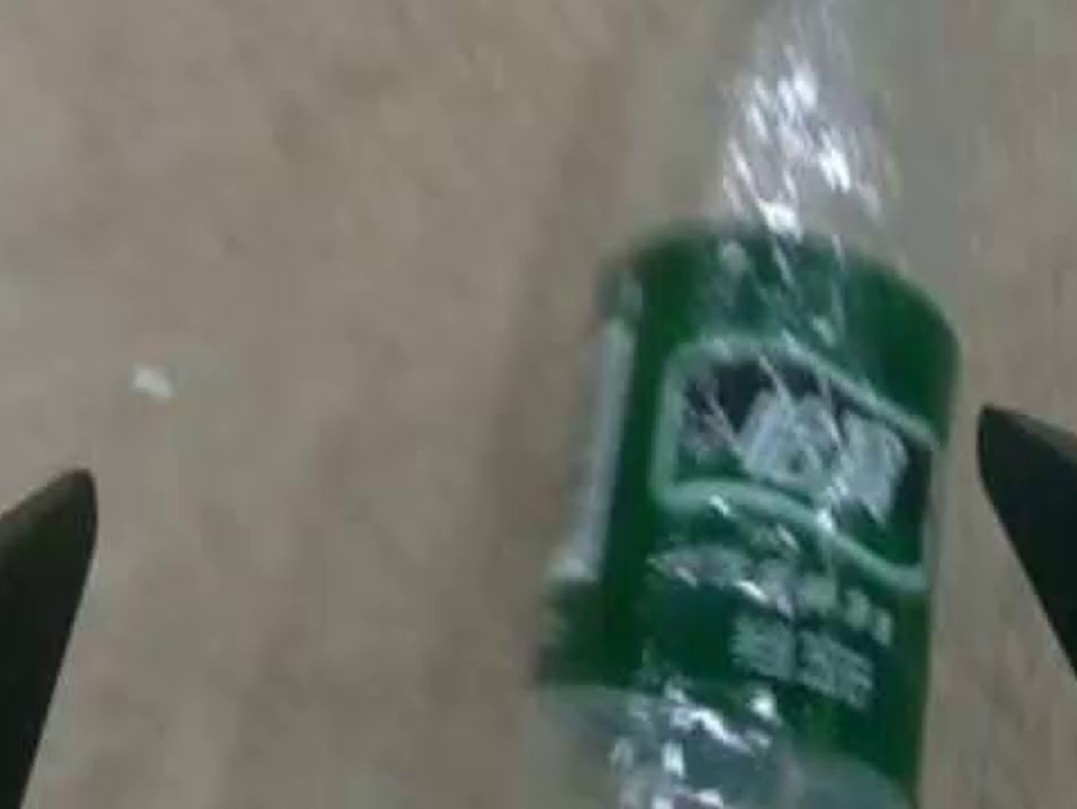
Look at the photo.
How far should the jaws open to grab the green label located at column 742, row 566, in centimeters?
About 5.1 cm
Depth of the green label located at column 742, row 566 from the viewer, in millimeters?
About 152 mm
